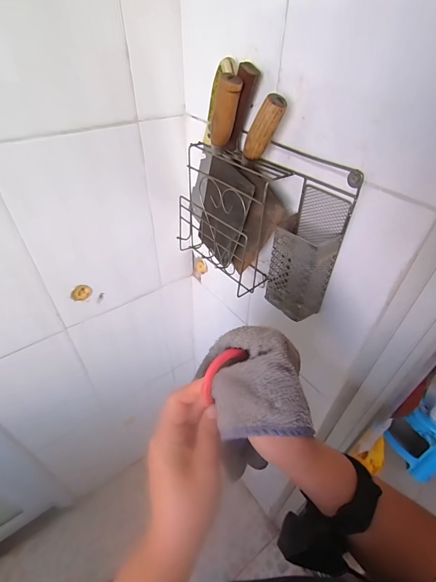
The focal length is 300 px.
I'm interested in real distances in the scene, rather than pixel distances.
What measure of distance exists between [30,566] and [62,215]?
136.6 centimetres

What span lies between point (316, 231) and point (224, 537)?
1.264m

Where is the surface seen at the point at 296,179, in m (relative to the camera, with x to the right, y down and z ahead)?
(0.112, -0.159, 0.431)

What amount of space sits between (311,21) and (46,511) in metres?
1.738

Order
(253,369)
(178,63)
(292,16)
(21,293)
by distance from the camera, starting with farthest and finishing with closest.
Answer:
(21,293)
(178,63)
(292,16)
(253,369)

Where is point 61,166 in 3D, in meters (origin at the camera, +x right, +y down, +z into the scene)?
(-0.270, -0.215, 0.523)

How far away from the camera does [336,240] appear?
40.8 centimetres

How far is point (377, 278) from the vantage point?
1.306ft

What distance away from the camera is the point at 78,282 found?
66.5cm

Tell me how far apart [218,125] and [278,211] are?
151 millimetres

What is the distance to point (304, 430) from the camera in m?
0.268

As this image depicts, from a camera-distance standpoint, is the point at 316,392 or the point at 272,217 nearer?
the point at 272,217

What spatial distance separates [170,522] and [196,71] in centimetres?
64.4

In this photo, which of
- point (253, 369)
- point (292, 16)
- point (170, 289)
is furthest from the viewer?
point (170, 289)

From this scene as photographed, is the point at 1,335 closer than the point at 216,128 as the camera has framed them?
No

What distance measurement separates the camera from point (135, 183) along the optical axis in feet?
2.013

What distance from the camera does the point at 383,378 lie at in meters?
0.448

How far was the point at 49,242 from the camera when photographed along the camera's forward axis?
0.580 meters

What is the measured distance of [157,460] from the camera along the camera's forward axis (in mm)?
252

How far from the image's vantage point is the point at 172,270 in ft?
2.722

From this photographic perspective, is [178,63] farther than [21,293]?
No

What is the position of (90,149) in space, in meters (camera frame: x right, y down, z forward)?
(-0.225, -0.249, 0.535)

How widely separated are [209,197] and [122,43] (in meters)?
0.263
